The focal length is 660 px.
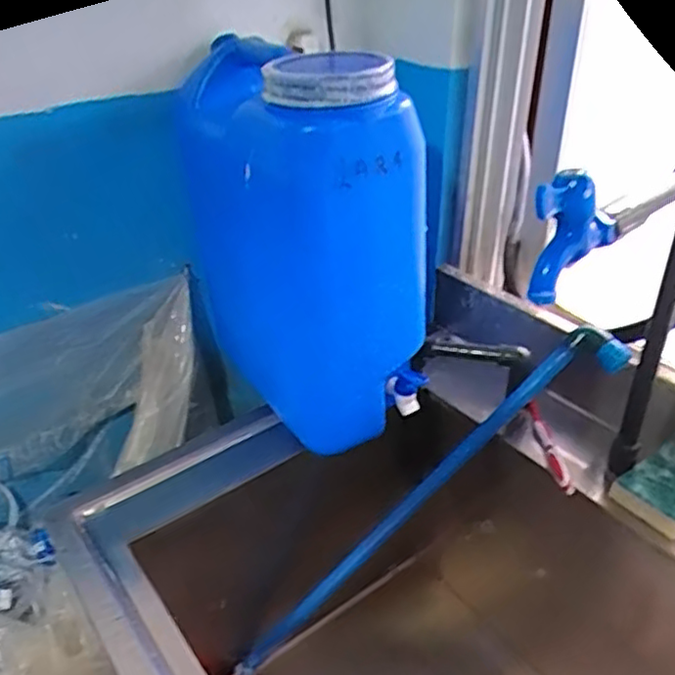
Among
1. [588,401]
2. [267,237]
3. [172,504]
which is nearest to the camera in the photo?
[267,237]

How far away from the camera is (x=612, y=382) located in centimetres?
84.3

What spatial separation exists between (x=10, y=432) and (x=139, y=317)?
22.2 cm

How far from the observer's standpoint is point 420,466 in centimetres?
84.5

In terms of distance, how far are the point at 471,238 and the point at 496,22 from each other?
0.30m

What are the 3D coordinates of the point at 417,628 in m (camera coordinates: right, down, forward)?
(0.121, 0.441, 0.995)

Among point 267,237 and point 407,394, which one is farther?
point 407,394

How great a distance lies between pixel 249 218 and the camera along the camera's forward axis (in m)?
0.66

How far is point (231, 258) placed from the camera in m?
0.74

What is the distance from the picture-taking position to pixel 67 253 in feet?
3.08

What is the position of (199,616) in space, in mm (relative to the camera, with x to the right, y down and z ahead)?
(-165, 334, 784)

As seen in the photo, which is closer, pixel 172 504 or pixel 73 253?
pixel 172 504

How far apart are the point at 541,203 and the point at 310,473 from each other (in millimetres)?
493

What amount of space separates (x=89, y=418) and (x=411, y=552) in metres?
0.51

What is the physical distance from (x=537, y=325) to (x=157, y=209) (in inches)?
20.50

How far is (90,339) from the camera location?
2.824 ft

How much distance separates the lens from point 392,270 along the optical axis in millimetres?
666

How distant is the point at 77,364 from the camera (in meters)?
0.87

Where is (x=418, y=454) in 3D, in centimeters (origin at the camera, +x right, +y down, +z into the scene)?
(10.3, 15.0, 84.2)

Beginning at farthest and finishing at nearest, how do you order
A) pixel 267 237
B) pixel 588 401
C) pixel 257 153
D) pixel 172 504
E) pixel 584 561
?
pixel 584 561 → pixel 588 401 → pixel 172 504 → pixel 267 237 → pixel 257 153

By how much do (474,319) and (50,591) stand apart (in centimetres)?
66.1

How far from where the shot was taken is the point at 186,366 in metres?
0.89

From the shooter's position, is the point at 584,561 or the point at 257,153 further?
the point at 584,561
